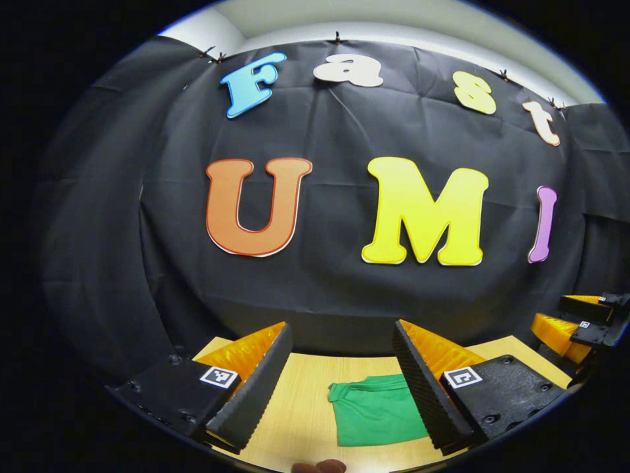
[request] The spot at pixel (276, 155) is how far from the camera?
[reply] 0.537 m
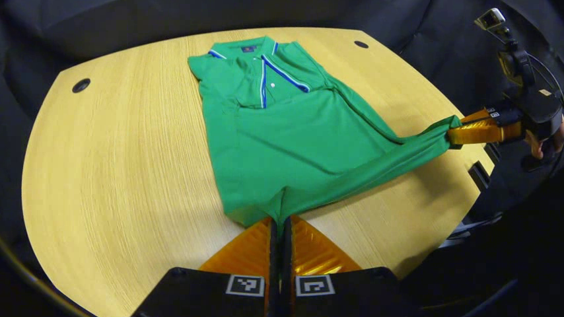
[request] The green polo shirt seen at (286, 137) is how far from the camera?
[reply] 0.292 m
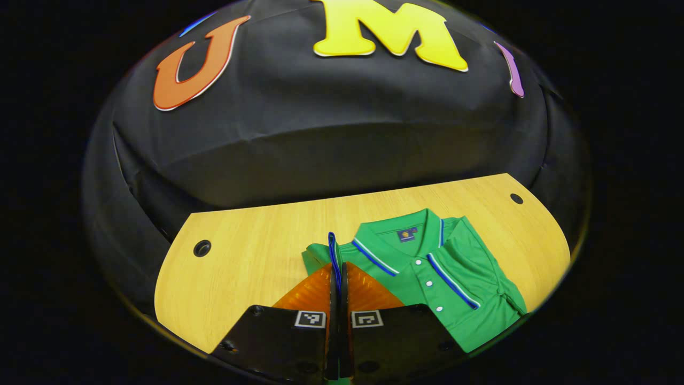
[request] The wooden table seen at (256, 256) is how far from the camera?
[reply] 0.260 m
